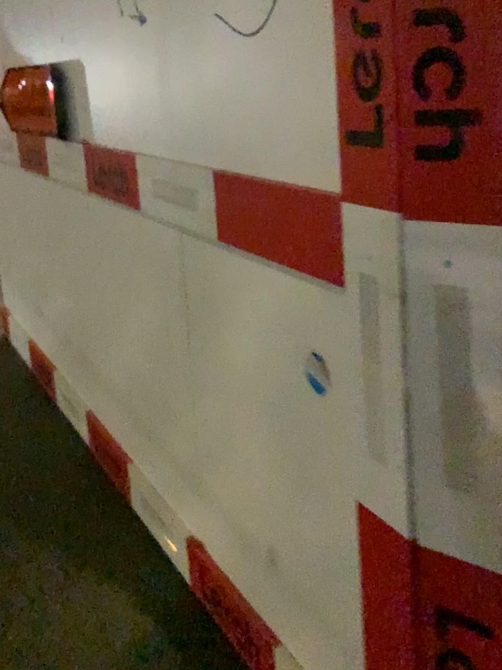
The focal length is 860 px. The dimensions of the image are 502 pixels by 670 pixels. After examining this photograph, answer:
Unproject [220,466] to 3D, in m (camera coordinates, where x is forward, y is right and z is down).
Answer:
(2.05, -0.07, 0.31)

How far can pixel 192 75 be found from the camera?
5.82 feet

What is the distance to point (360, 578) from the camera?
152cm

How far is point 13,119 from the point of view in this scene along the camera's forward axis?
3.54 meters

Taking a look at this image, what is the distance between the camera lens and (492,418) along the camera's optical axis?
1.14 meters

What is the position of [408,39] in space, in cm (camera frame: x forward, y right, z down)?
(107, 20, -38)

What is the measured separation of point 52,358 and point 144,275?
1.50 meters

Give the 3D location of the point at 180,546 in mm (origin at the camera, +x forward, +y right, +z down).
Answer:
(2412, -191, 575)

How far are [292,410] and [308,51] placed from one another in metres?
0.67

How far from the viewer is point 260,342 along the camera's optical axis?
171 centimetres

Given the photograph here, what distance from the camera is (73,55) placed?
8.49 feet

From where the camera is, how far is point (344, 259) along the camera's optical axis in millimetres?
1302

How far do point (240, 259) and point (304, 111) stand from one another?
42cm

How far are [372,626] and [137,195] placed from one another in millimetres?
1198

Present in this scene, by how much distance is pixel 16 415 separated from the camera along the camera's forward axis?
3.58 meters

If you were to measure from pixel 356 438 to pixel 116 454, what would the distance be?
1655mm

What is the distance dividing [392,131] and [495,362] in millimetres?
340

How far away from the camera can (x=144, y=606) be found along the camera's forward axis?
7.55 feet
